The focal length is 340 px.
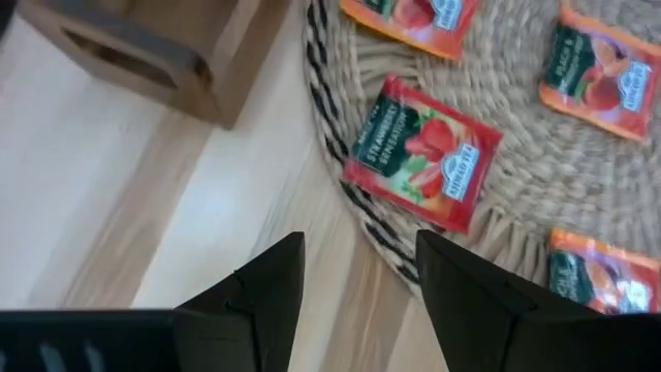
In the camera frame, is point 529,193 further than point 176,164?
Yes

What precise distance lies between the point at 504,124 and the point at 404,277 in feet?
0.359

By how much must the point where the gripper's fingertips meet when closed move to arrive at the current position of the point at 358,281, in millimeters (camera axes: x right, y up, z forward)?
(4, -30, 70)

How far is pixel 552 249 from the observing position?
0.636 ft

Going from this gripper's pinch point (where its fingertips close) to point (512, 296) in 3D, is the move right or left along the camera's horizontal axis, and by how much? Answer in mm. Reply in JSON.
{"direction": "right", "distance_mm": 24}

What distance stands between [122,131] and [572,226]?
0.850 ft

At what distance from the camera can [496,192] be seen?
0.636 ft

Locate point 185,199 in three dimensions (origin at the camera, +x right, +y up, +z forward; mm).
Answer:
(-75, -5, 171)

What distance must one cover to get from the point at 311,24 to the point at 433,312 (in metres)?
0.166

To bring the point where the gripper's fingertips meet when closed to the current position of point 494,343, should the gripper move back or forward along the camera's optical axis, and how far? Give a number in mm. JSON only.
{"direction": "back", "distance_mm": 45}

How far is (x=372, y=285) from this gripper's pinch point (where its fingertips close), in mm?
78

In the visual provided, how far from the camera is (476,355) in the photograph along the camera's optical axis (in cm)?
7.1

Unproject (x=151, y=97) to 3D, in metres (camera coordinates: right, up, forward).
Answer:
(-0.092, 0.047, 0.170)

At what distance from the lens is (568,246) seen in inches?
7.70

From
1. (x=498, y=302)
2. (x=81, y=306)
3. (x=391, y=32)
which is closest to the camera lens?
(x=498, y=302)

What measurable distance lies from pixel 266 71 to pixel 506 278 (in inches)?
6.32

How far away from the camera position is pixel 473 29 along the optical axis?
20.4cm

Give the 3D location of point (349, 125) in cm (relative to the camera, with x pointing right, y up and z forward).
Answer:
(1.0, 3.5, 18.4)

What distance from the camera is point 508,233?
0.632 ft

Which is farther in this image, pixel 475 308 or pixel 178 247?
pixel 178 247

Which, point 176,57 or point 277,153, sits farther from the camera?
point 277,153

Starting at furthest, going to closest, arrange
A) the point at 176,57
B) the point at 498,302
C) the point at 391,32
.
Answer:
the point at 391,32
the point at 176,57
the point at 498,302

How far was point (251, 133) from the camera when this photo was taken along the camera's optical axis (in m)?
0.180

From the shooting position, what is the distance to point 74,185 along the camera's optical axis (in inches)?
6.45

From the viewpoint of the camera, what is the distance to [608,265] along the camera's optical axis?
197 millimetres

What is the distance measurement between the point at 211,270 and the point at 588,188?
22.5cm

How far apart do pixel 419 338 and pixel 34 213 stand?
20.4cm
